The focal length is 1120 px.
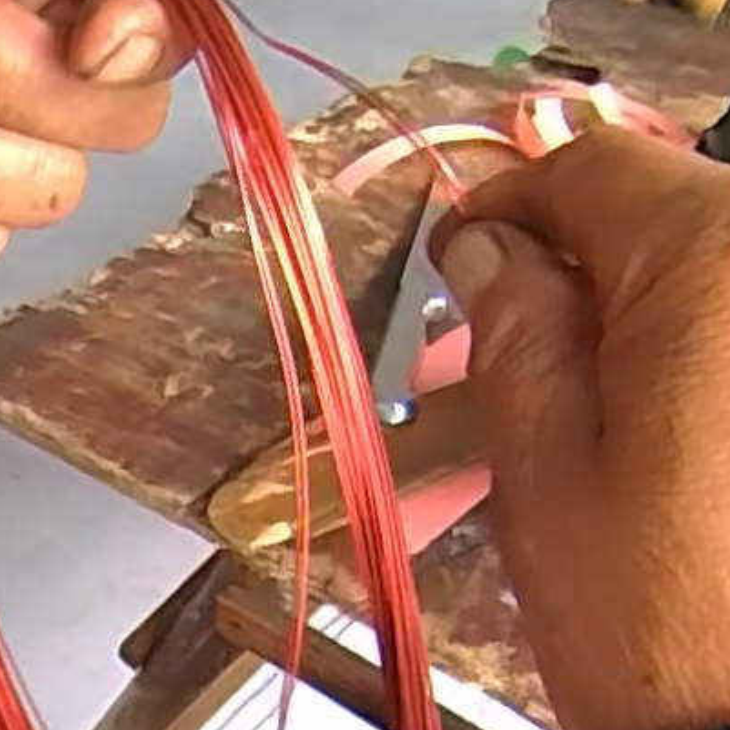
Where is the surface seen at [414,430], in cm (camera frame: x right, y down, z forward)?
(2.0, 2.8, 48.0)

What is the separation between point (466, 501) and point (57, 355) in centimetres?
20.1

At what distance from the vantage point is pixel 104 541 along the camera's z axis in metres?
1.346

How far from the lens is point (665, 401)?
0.501 feet

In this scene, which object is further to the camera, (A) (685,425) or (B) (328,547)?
(B) (328,547)

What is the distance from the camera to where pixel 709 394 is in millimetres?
149

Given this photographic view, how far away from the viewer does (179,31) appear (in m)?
0.207

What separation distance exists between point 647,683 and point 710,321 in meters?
0.047

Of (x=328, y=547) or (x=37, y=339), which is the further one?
(x=37, y=339)

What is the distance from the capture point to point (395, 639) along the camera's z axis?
0.217 m

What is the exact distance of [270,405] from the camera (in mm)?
506

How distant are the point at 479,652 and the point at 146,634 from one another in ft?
1.240

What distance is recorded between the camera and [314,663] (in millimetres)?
580

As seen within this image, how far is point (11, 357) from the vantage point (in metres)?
0.511

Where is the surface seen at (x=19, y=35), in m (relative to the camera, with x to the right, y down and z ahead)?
(-0.063, -0.060, 0.203)

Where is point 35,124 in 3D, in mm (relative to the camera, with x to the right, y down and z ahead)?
(-63, -46, 210)

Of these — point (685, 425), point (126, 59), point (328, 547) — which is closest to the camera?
point (685, 425)

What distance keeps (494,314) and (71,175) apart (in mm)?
87

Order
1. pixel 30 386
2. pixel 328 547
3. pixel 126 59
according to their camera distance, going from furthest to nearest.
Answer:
pixel 30 386 → pixel 328 547 → pixel 126 59

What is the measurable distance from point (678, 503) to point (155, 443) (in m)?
0.354

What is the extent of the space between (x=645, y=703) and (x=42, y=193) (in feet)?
0.465

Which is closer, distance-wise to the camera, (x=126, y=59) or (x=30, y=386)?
(x=126, y=59)

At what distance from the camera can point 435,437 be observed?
1.575 ft
